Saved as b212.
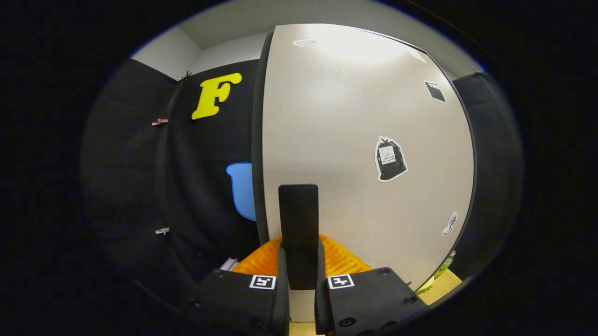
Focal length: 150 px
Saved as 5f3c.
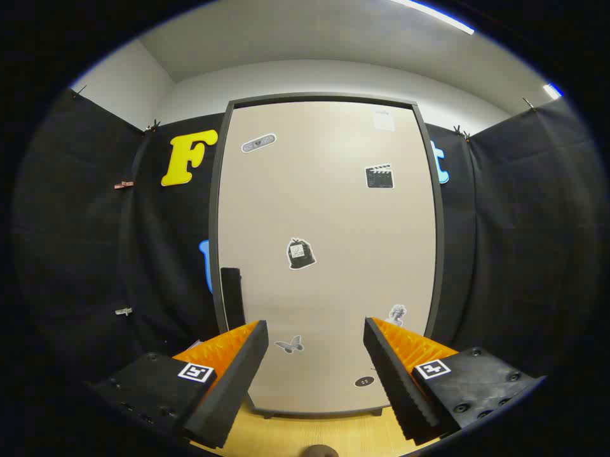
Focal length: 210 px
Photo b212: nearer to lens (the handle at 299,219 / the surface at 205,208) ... the handle at 299,219
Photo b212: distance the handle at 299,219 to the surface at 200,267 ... 97.6 centimetres
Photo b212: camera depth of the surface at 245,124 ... 62.6 centimetres
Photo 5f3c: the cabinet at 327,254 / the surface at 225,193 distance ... 19.6 centimetres
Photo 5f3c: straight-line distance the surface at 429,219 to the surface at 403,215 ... 4.6 centimetres
